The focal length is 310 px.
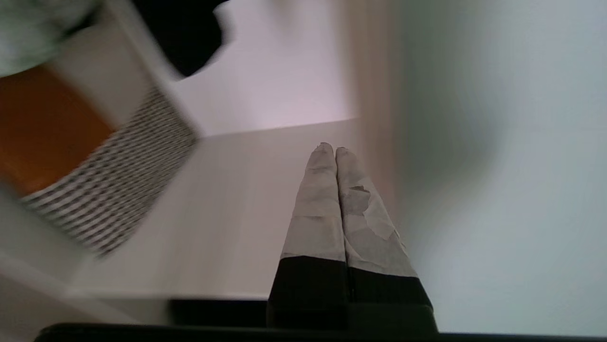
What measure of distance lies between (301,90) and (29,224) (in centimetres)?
65.0

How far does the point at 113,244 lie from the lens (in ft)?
2.275

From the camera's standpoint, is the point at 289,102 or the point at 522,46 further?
the point at 289,102

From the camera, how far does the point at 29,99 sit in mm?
520

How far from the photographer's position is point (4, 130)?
19.48 inches

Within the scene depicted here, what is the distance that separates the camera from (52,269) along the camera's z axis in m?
0.640

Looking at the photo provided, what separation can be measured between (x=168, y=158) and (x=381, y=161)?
55.4cm

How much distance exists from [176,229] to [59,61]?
16.03 inches

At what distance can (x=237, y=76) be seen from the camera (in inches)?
29.70

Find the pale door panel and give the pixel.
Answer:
(498, 166)

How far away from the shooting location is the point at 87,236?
2.125 feet

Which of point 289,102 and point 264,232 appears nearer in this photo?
point 264,232

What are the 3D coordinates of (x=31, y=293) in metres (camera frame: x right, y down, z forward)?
(-0.565, 0.248, 0.617)

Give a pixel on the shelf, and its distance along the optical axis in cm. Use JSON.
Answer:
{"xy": [255, 190], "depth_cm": 75.6}

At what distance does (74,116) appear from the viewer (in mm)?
584

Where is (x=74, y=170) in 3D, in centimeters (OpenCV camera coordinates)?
(-45.7, -0.4, 59.3)

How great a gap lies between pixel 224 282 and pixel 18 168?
41.8 cm

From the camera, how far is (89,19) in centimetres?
65.7
